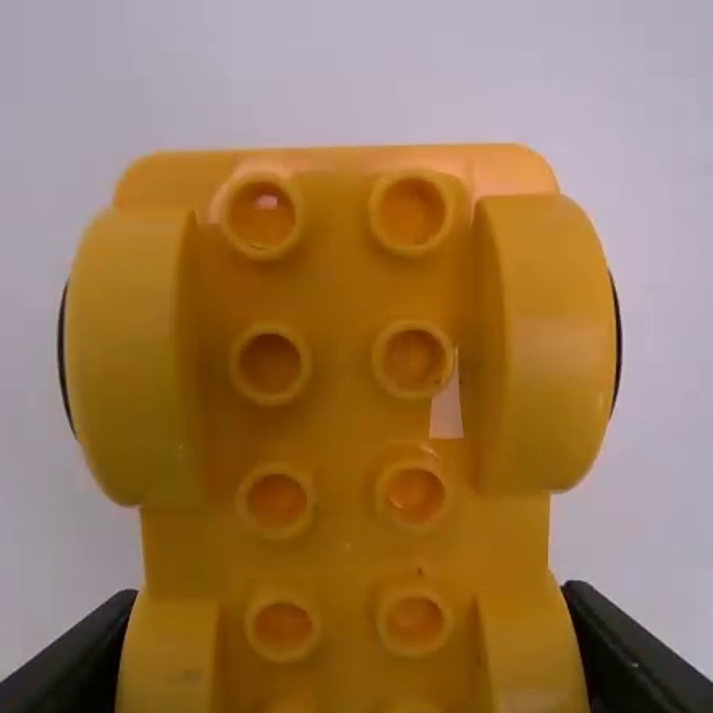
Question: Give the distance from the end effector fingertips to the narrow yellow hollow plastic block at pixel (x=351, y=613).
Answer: 1.7 cm

